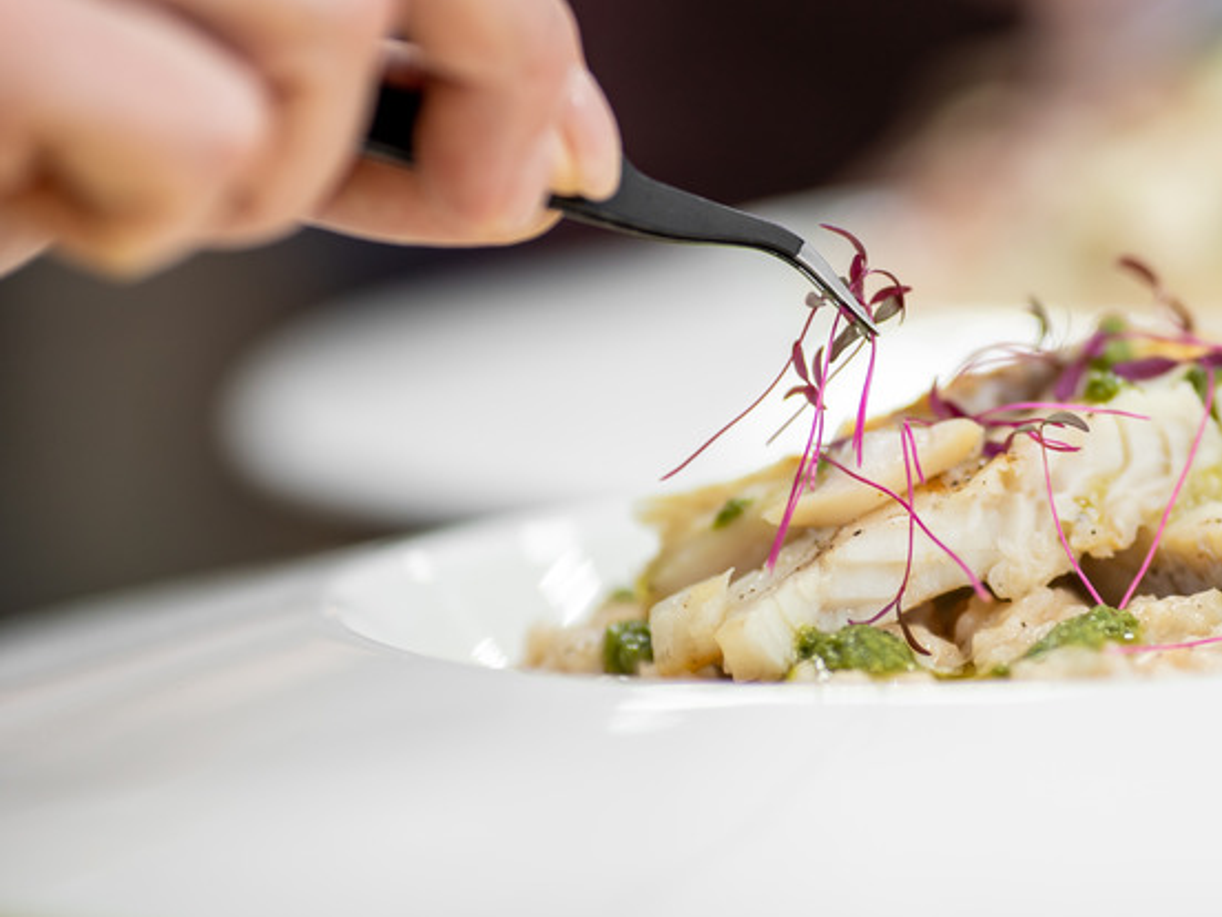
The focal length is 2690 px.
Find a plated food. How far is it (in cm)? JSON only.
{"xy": [1046, 528], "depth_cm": 38.0}
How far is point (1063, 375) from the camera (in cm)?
41.5
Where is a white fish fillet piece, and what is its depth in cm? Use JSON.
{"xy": [1019, 510], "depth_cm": 37.8}
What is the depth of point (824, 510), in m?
0.389
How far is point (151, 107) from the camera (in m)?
0.279
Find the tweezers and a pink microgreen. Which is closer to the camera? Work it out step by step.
Tweezers: pixel (640, 209), depth ≈ 34.7 cm
Pink microgreen: pixel (1178, 486), depth ≈ 39.3 cm
Comparison: 34.7 < 39.3
Closer: tweezers
